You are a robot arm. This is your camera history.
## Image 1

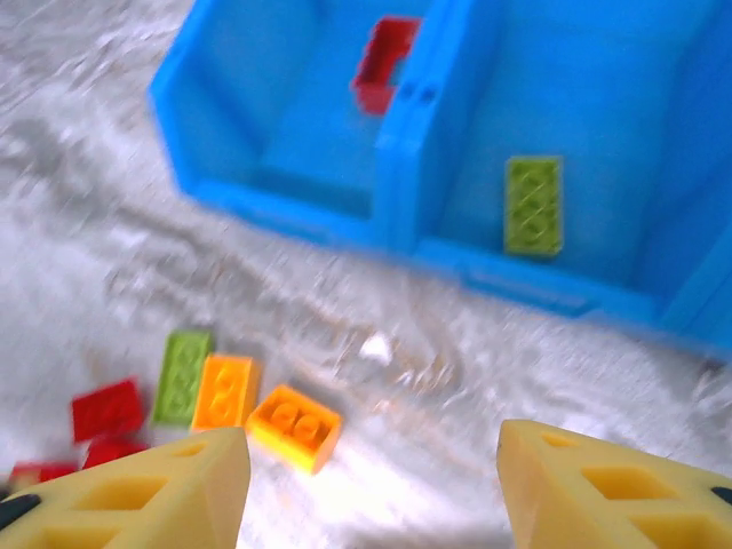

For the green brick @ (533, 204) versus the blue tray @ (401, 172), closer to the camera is the blue tray.
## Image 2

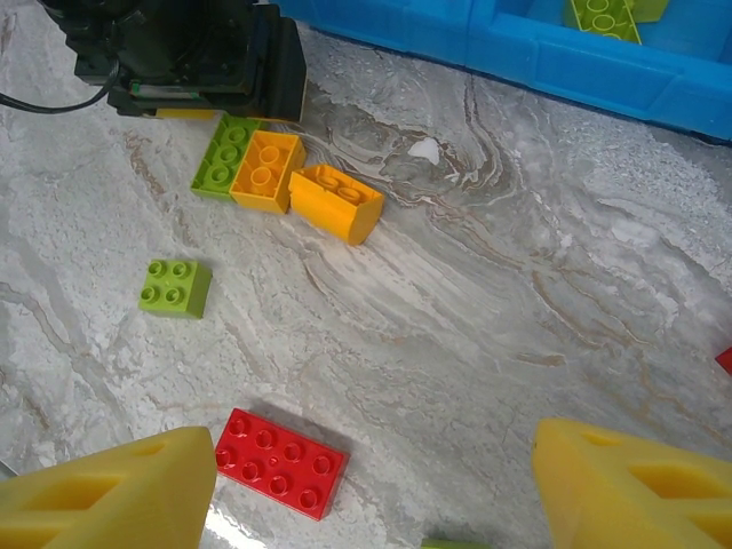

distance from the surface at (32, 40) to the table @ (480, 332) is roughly 18.0 inches
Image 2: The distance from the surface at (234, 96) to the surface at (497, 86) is 7.0 inches.
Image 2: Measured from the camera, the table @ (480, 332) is 9.7 inches away.
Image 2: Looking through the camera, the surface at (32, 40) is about 15.5 inches away.
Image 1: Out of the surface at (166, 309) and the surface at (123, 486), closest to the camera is the surface at (123, 486).
